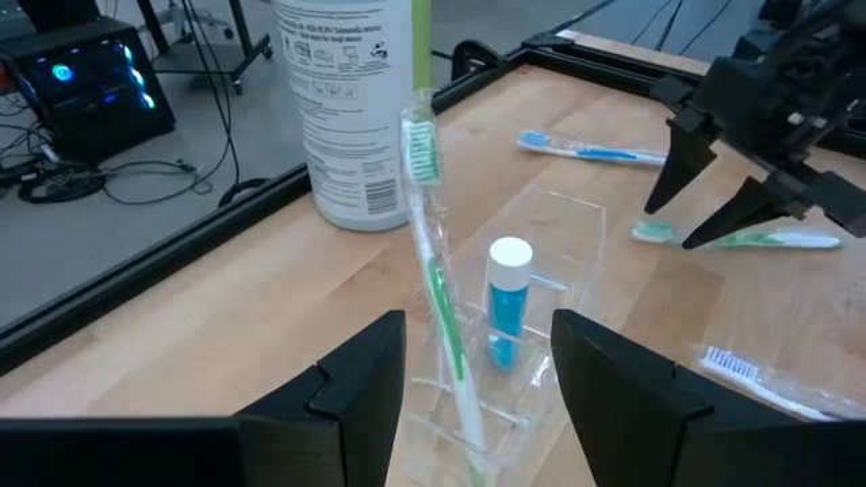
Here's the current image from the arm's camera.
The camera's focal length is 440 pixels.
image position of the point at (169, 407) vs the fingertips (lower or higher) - lower
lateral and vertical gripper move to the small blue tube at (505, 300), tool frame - 27 millimeters to the right and 54 millimeters down
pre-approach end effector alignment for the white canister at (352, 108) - 69 millimeters to the left and 42 millimeters up
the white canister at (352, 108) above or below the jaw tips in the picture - above
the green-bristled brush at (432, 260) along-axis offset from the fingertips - 98 millimeters
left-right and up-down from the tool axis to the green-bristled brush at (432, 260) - 12 millimeters to the left and 22 millimeters down
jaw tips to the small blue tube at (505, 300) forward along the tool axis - 120 millimeters
